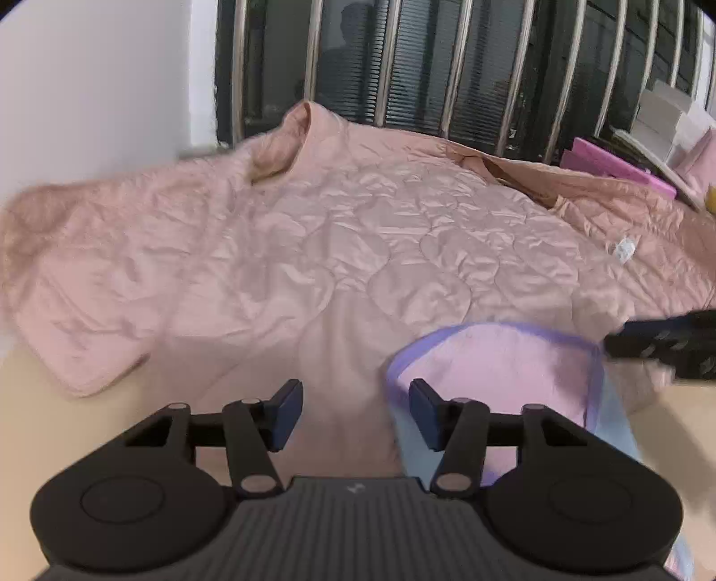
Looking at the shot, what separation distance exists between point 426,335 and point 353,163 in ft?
1.199

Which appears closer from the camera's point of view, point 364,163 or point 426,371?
point 426,371

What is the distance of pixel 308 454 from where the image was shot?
0.515ft

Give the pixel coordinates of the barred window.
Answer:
(448,67)

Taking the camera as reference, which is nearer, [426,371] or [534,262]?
[426,371]

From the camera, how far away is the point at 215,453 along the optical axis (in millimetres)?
145

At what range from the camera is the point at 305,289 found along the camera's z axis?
24.6 cm

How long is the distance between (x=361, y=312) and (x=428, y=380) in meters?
0.070

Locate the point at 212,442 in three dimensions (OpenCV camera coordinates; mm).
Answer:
(-40, 38, 81)

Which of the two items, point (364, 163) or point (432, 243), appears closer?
point (432, 243)

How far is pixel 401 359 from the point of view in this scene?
0.207 meters

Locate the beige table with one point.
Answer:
(40,429)

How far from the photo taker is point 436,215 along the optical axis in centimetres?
38.5

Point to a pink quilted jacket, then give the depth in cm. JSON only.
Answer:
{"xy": [358, 250], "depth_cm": 30.0}

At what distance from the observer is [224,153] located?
594mm

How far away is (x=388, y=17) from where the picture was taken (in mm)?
430

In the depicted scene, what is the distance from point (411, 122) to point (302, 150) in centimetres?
26.9

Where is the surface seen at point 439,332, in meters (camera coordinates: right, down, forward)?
(0.057, 0.020, 0.228)

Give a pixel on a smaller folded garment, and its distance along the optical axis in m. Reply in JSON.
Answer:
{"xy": [501, 371], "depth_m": 0.209}

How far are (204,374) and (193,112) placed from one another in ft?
2.153

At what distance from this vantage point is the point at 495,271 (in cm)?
30.4
